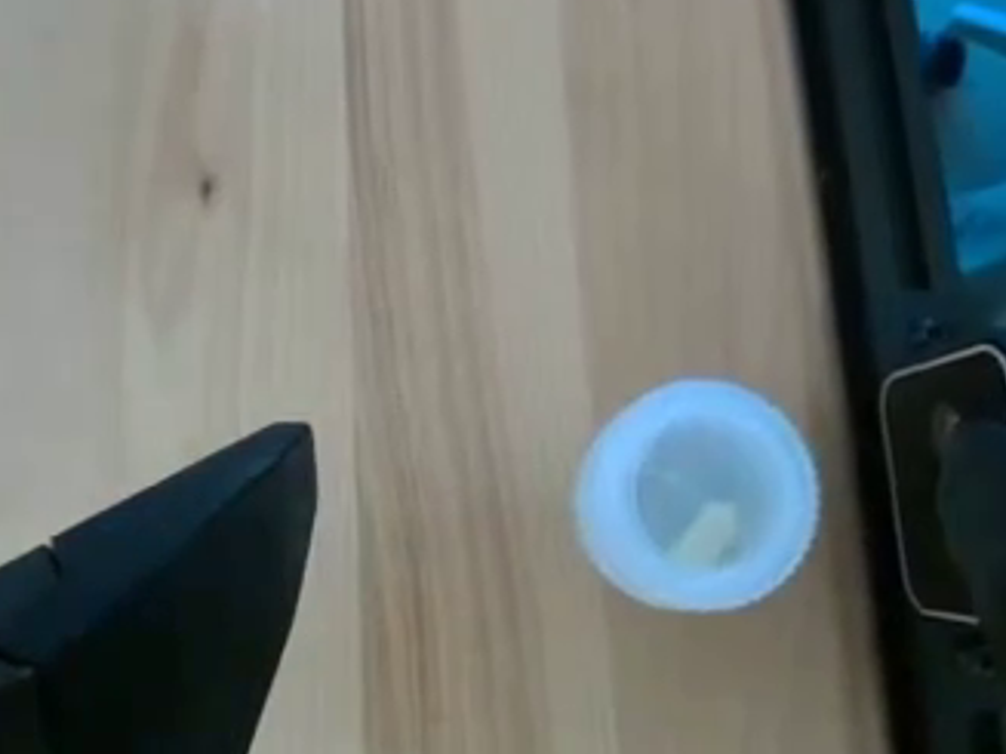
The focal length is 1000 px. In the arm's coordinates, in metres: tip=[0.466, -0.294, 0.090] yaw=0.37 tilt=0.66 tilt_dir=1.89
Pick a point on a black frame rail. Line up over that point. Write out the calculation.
Black frame rail: at (850, 210)
Spot straight below the gripper: (597, 517)
Offset right in the image: about 0.059 m
Offset up in the image: about 0.070 m
Image right, in the arm's axes = (cos(yaw), sin(yaw)) = (cos(0.37), sin(0.37)) = (0.932, 0.362)
Image up, in the arm's axes = (-sin(yaw), cos(yaw)) = (-0.362, 0.932)
Move = offset right * image right + offset up * image up = 0.059 * (0.932, 0.362) + 0.070 * (-0.362, 0.932) = (0.030, 0.087) m
New position = tip + move = (0.466, -0.294) + (0.030, 0.087) = (0.496, -0.207) m
Length of the move = sqrt(0.030^2 + 0.087^2) = 0.092 m
Lined up before moving (within 0.02 m)? 0.092 >= 0.02, so no
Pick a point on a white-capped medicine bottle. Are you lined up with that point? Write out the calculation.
White-capped medicine bottle: at (696, 497)
Spot straight below the gripper: (597, 517)
Offset right in the image: about 0.013 m
Offset up in the image: about 0.003 m
Image right, in the arm's axes = (cos(yaw), sin(yaw)) = (cos(0.37), sin(0.37)) = (0.932, 0.362)
Image up, in the arm's axes = (-sin(yaw), cos(yaw)) = (-0.362, 0.932)
Move = offset right * image right + offset up * image up = 0.013 * (0.932, 0.362) + 0.003 * (-0.362, 0.932) = (0.011, 0.008) m
New position = tip + move = (0.466, -0.294) + (0.011, 0.008) = (0.477, -0.286) m
Length of the move = sqrt(0.011^2 + 0.008^2) = 0.014 m
Lined up (within 0.02 m)? 0.014 < 0.02, so yes
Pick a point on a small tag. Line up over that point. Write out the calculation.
Small tag: at (918, 469)
Spot straight below the gripper: (597, 517)
Offset right in the image: about 0.059 m
Offset up in the image: about 0.011 m
Image right, in the arm's axes = (cos(yaw), sin(yaw)) = (cos(0.37), sin(0.37)) = (0.932, 0.362)
Image up, in the arm's axes = (-sin(yaw), cos(yaw)) = (-0.362, 0.932)
Move = offset right * image right + offset up * image up = 0.059 * (0.932, 0.362) + 0.011 * (-0.362, 0.932) = (0.051, 0.032) m
New position = tip + move = (0.466, -0.294) + (0.051, 0.032) = (0.517, -0.262) m
Length of the move = sqrt(0.051^2 + 0.032^2) = 0.060 m
Lined up before moving (within 0.02 m)? 0.060 >= 0.02, so no
